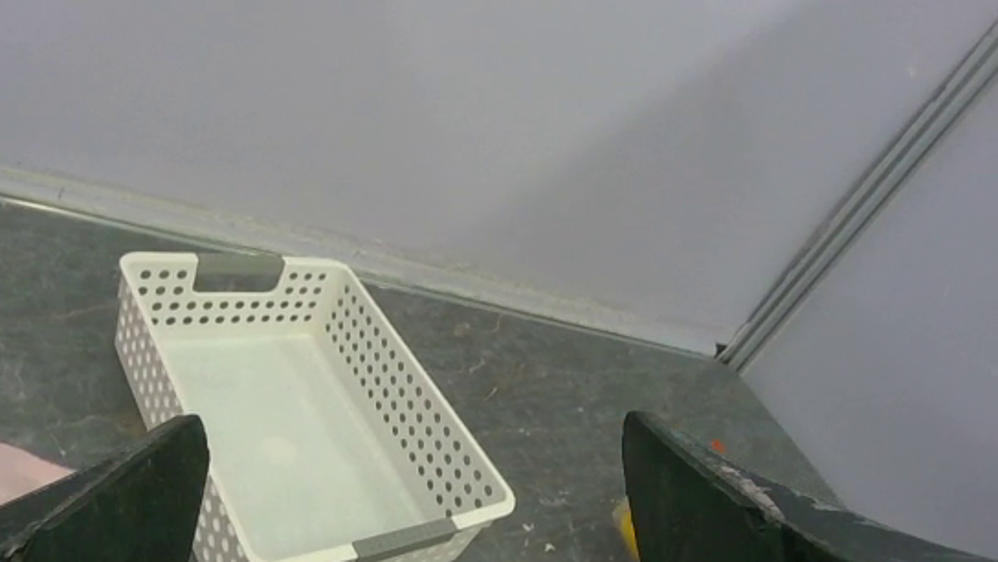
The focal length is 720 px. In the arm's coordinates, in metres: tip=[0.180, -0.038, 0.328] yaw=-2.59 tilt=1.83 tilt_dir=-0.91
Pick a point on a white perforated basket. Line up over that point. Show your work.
White perforated basket: pixel (351, 483)
Spot straight below the gripper: below the image
Offset right in the image ≈ 0.080 m
Offset up in the image ≈ 0.294 m
Image right, in the arm's axes = (cos(yaw), sin(yaw)) = (cos(-2.59), sin(-2.59)) = (-0.852, -0.524)
Image up, in the arm's axes = (-sin(yaw), cos(yaw)) = (0.524, -0.852)
Move = offset right · image right + offset up · image up = 0.080 · (-0.852, -0.524) + 0.294 · (0.524, -0.852) = (0.086, -0.292) m
Target = tip + move = (0.180, -0.038) + (0.086, -0.292) = (0.266, -0.330) m
Distance to move = √(0.086² + (-0.292)²) = 0.304 m
Already lined up (within 0.02 m)? 0.304 ≥ 0.02, so no
